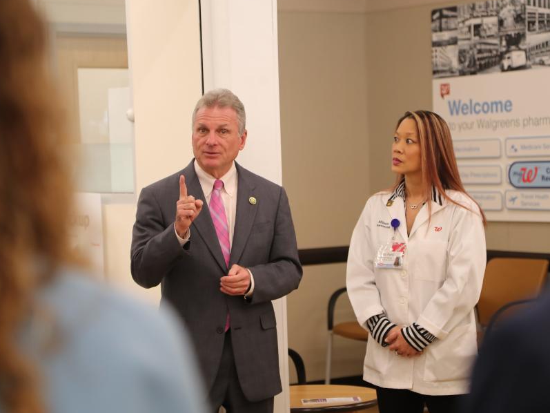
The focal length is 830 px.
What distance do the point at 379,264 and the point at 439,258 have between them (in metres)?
0.27

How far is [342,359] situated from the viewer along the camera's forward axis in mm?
7278

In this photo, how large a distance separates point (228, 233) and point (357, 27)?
463 cm

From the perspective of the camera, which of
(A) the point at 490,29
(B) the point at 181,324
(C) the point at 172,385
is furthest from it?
(A) the point at 490,29

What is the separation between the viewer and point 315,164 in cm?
731

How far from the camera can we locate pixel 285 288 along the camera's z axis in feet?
10.9

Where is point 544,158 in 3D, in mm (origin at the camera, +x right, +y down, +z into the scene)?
(2071, -369, 6342)

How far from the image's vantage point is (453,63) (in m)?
6.90

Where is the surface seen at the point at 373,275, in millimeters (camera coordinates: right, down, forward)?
(456, 317, 3816)

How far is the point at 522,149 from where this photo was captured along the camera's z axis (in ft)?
21.2

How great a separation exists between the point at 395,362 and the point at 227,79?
1.48 m

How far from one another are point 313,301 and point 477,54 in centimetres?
249

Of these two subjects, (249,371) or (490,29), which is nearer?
(249,371)

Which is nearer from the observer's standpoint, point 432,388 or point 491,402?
point 491,402

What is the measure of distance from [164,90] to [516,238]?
3.67 m

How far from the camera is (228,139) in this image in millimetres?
3341

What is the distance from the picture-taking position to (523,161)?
21.2 ft

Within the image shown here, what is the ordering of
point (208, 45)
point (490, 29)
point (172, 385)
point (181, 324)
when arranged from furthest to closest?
point (490, 29) → point (208, 45) → point (181, 324) → point (172, 385)

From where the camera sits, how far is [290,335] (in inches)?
278

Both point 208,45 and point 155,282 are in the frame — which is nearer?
point 155,282

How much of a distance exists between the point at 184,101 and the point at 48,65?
122 inches

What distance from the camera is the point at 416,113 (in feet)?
12.7

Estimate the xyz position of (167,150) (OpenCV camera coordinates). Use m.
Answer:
(-0.51, -0.26, 3.90)
